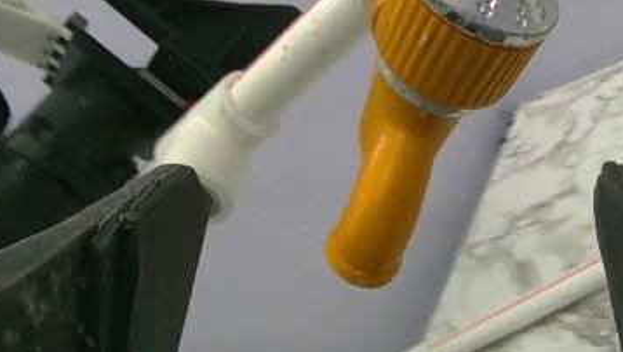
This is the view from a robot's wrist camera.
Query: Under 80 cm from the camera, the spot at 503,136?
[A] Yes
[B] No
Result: B
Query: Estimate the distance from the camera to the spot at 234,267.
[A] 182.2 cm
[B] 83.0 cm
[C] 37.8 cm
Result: B
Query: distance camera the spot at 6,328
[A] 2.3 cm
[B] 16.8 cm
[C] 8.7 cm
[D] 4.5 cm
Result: C
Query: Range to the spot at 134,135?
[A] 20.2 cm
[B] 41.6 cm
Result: B
